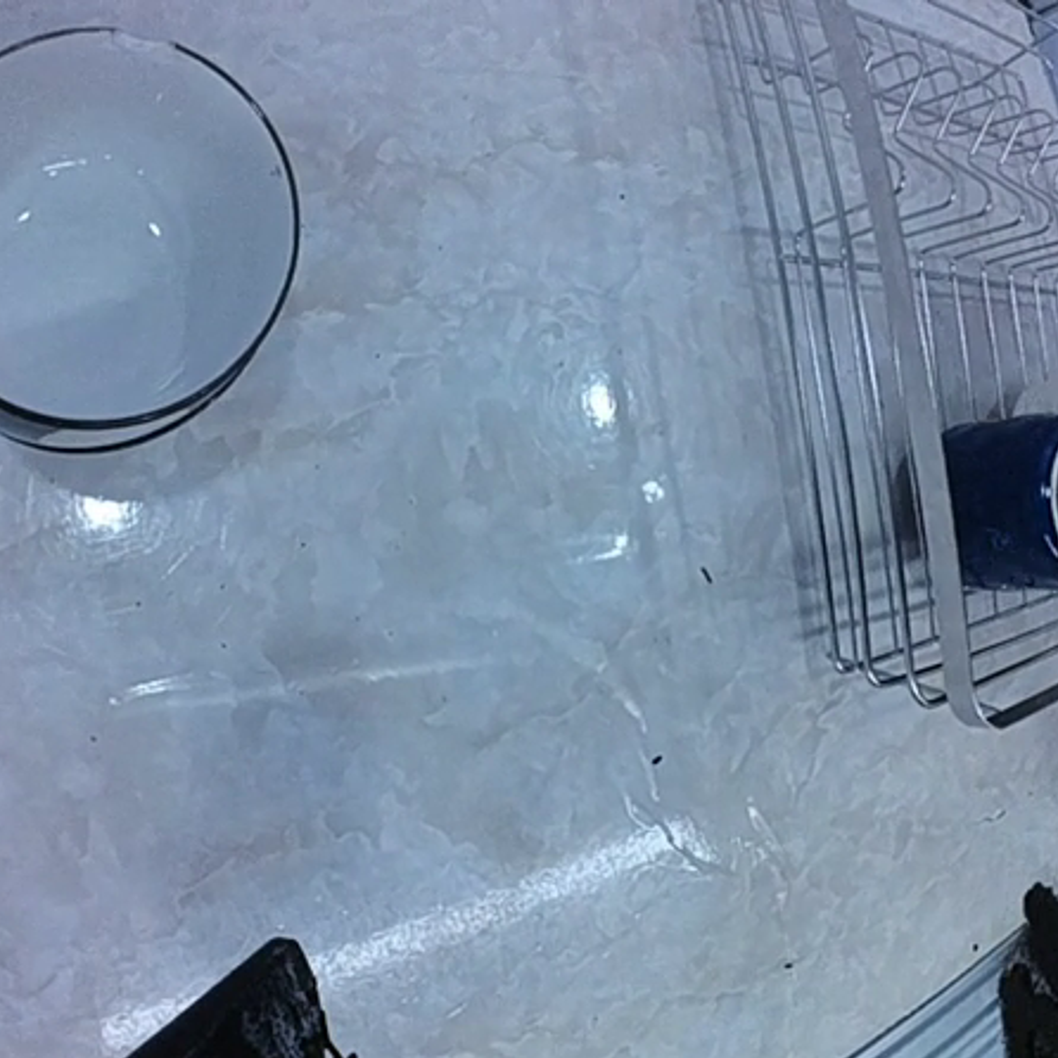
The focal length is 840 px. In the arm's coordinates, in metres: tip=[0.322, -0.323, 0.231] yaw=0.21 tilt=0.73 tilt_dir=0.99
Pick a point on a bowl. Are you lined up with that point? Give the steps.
Bowl: pixel (36, 295)
Spot straight below the gripper: (326, 738)
Gap right in the picture ≈ -0.111 m
Gap up in the picture ≈ 0.155 m
Picture right, in the arm's axes = (cos(yaw), sin(yaw)) = (cos(0.21), sin(0.21)) = (0.978, 0.208)
Picture up, in the arm's axes = (-sin(yaw), cos(yaw)) = (-0.208, 0.978)
Move = gap right · picture right + gap up · picture up = -0.111 · (0.978, 0.208) + 0.155 · (-0.208, 0.978) = (-0.141, 0.129) m
New position = tip + move = (0.322, -0.323) + (-0.141, 0.129) = (0.181, -0.194) m
Length of the move = √((-0.141)² + 0.129²) = 0.191 m
Lined up (within 0.02 m)? 0.191 ≥ 0.02, so no
